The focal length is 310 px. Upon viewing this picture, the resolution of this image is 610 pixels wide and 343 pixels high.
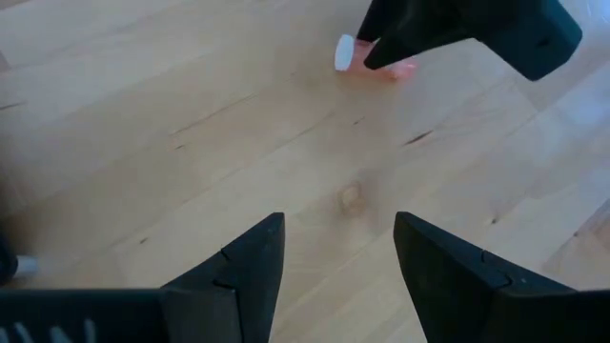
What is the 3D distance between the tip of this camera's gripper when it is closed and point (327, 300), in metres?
0.116

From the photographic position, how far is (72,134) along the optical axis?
0.652 ft

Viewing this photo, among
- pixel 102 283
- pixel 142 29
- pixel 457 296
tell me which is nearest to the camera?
pixel 457 296

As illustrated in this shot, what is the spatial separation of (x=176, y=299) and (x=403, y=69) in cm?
28.4

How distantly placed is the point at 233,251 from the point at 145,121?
6.94 inches

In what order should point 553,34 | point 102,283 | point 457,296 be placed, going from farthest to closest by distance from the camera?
point 102,283, point 553,34, point 457,296

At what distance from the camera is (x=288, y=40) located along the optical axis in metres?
0.261

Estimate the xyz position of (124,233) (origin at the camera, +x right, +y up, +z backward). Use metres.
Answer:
(-0.113, -0.037, -0.189)

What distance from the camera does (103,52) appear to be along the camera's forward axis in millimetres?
220

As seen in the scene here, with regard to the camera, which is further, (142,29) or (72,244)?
(142,29)

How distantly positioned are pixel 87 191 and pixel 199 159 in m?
0.070

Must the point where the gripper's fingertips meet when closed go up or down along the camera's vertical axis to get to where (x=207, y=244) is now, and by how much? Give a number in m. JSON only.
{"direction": "down", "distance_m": 0.026}

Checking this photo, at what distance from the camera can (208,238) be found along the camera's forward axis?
200 millimetres

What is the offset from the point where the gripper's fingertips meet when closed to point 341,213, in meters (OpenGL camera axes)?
(0.015, -0.010, -0.116)

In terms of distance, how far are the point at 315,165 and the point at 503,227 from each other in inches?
6.50

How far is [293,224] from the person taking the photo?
0.707ft

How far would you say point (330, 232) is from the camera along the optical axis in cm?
21.9

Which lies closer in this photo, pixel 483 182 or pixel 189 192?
pixel 189 192

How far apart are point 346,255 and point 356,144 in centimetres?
8.7

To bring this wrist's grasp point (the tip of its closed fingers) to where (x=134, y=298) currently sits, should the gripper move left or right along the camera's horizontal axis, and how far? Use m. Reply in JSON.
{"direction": "left", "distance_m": 0.030}

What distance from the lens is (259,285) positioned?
0.238ft

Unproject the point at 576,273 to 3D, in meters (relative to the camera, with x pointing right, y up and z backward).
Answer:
(0.224, -0.083, -0.255)

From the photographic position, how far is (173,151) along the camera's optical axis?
21.1cm

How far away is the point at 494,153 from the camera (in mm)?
273

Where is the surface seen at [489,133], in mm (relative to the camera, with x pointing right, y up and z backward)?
(166, 37, -279)

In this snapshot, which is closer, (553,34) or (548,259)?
(553,34)

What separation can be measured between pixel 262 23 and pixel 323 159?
0.130 meters
